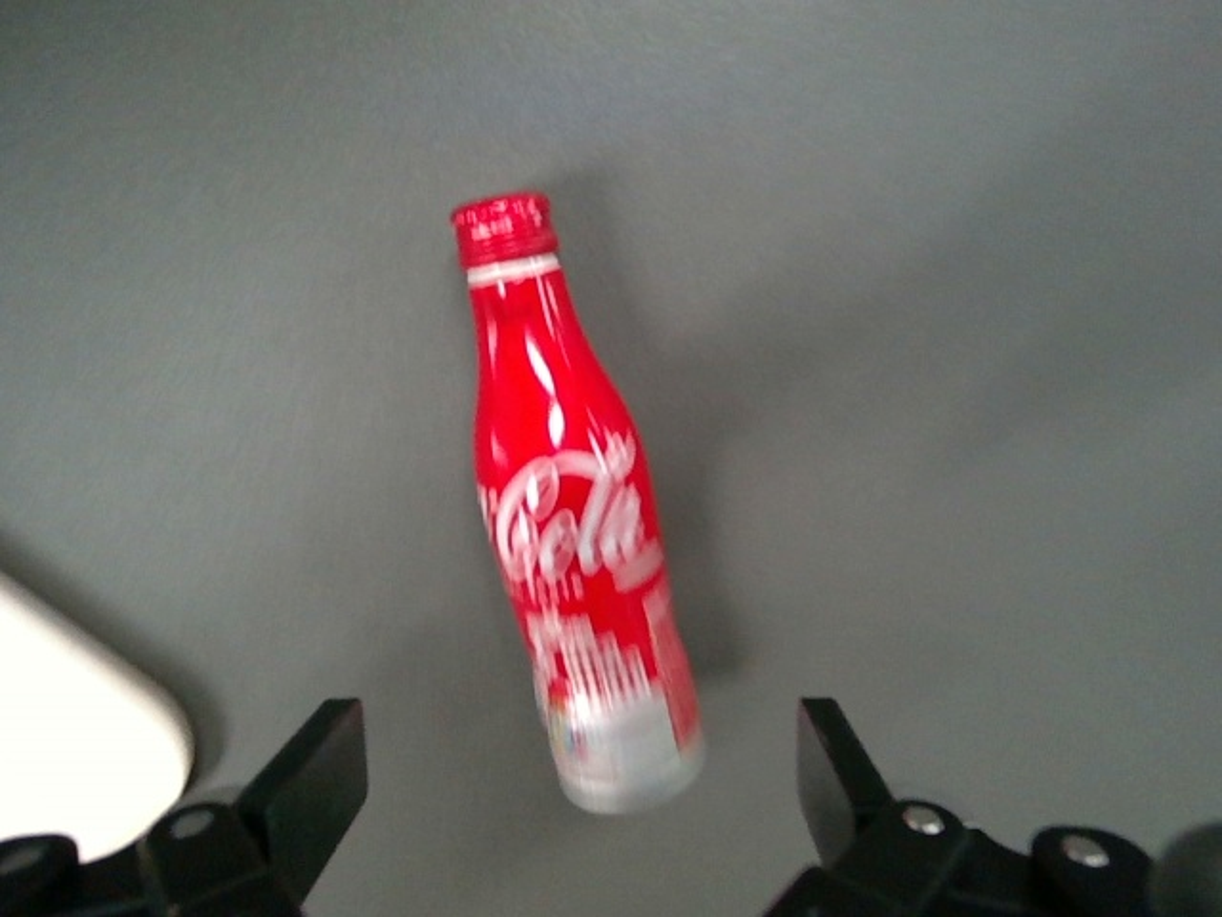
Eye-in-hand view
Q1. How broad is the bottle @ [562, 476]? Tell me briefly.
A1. Side to side, the width of the bottle @ [562, 476] is about 0.05 m.

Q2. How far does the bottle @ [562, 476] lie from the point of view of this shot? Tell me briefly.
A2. The distance from the camera to the bottle @ [562, 476] is 0.19 m.

